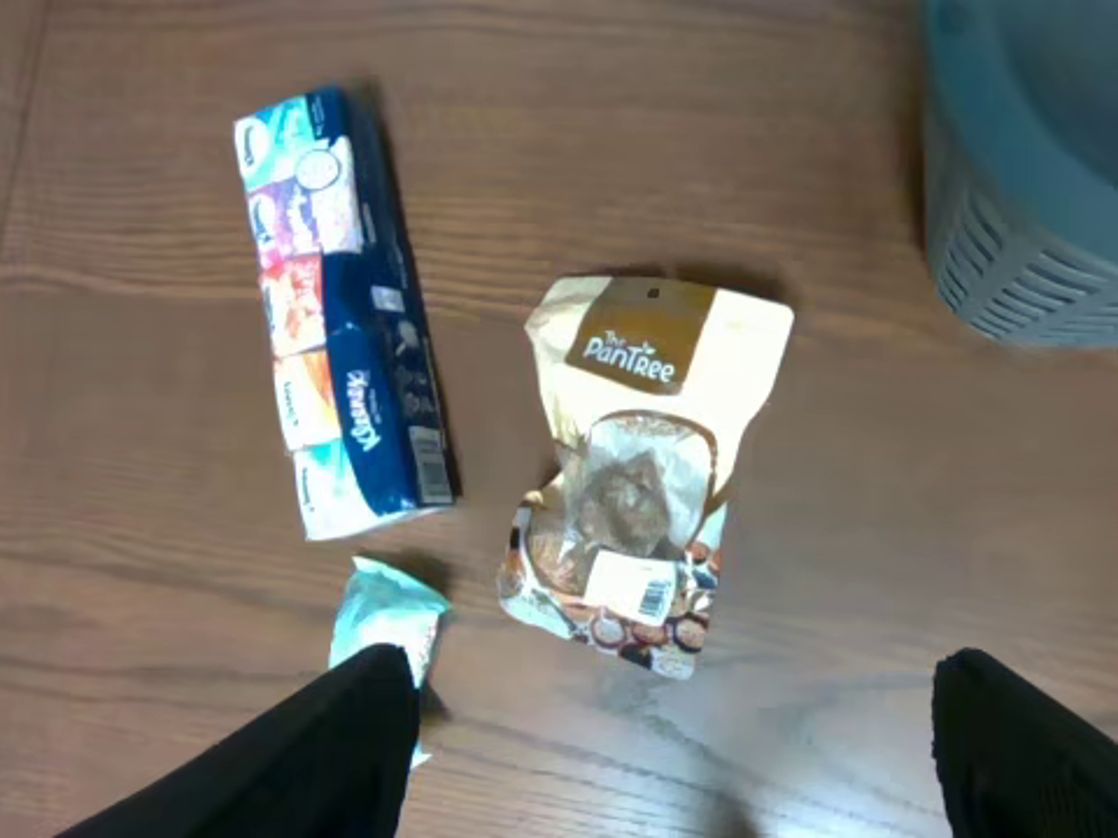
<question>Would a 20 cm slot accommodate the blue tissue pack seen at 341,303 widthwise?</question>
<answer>yes</answer>
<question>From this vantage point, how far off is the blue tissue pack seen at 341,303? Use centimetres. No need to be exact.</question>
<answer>43</answer>
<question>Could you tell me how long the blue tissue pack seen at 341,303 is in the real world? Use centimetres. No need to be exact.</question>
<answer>26</answer>
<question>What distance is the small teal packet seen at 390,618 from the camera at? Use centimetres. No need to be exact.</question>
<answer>42</answer>
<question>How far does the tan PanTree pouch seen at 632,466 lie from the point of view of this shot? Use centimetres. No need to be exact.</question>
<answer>43</answer>
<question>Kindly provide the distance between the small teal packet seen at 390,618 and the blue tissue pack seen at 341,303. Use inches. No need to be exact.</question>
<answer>7</answer>
